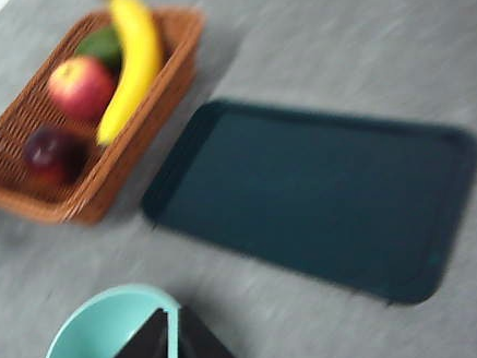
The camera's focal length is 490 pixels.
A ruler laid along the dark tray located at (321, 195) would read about 27.2 centimeters.
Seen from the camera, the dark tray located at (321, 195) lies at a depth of 42.0 centimeters.
